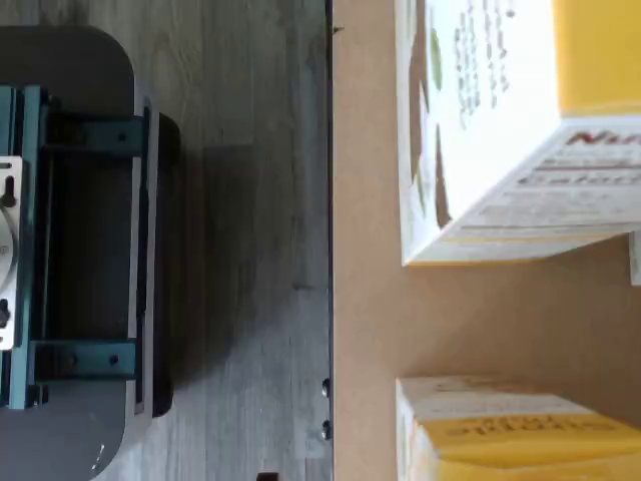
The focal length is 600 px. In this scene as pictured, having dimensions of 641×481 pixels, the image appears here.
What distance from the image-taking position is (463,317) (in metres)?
0.252

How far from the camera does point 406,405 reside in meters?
0.193

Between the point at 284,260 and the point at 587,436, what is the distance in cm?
85.9

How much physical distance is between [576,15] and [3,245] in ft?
2.002

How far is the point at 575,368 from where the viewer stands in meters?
0.248

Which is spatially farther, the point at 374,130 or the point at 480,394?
the point at 374,130

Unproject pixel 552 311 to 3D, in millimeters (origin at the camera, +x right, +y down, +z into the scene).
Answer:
(92, 25, 250)

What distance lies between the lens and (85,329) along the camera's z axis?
652 millimetres

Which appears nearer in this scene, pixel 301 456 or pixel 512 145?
pixel 512 145

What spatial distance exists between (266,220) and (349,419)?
29.61 inches

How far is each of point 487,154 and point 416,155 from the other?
3.30 inches

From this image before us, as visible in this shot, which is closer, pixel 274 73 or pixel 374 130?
pixel 374 130

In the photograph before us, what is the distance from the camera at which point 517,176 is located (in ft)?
0.287

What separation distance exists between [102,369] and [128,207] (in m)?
0.175

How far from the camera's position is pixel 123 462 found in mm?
946

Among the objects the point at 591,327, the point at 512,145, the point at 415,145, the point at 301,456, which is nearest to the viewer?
the point at 512,145

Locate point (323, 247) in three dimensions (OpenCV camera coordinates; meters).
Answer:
(-0.010, -0.007, 0.975)

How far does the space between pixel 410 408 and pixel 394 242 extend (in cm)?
9.5

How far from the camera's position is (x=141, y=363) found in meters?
0.665

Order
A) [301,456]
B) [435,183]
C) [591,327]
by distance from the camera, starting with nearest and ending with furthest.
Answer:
[435,183] → [591,327] → [301,456]

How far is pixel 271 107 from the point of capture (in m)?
1.006

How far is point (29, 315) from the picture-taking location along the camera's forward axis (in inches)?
23.21

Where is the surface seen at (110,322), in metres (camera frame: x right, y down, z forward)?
(-0.235, 0.076, 0.652)
